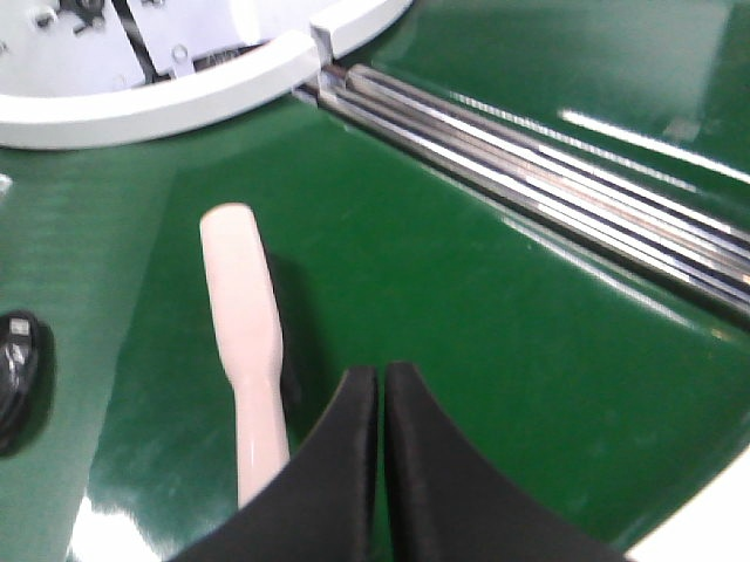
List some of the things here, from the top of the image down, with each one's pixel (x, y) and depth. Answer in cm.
- white curved plastic track: [226, 90]; 55.9 cm
- black plastic object: [20, 331]; 40.2 cm
- pink plastic stick: [249, 338]; 32.6 cm

